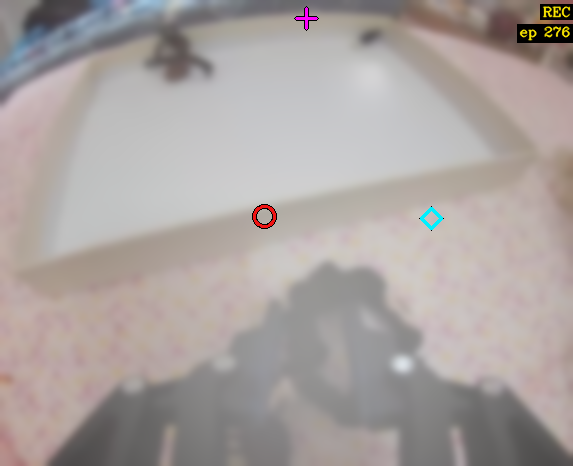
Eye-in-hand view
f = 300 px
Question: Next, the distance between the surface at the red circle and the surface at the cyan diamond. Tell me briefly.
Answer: Looks like 3.9 inches.

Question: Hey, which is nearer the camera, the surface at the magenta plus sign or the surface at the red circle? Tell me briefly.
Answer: The surface at the red circle is nearer.

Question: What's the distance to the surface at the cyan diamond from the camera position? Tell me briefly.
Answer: Its depth is about 6.3 inches.

